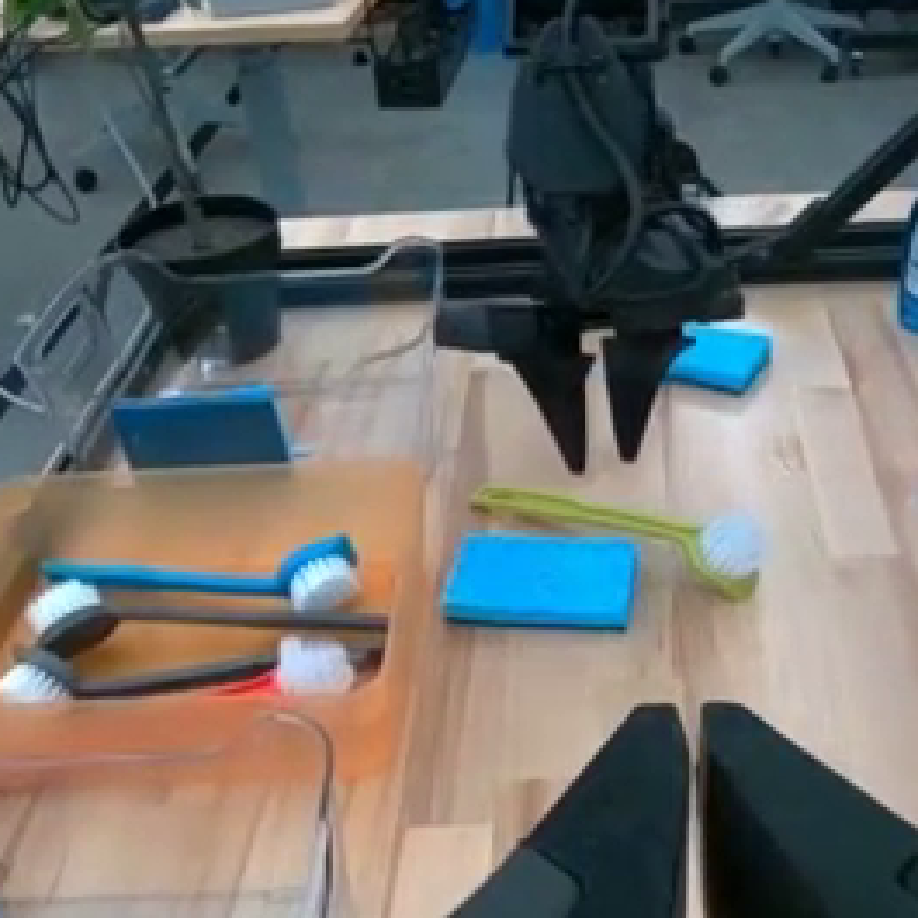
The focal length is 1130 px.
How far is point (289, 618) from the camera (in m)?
0.616
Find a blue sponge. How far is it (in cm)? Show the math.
Location: (528, 580)
Endpoints: (452, 578), (632, 585)
Size in the image = sqrt((632 - 452)^2 + (585 - 578)^2) = 180 px
Real size ≈ 10.2 cm
Depth = focal length * real size / size in the image = 1130 * 10.2 / 180 = 64.0 cm
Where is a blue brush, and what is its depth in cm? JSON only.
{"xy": [320, 580], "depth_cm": 61.6}
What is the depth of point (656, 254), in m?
0.560
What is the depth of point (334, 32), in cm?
197.8
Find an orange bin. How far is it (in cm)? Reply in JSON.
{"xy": [206, 521], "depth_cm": 67.5}
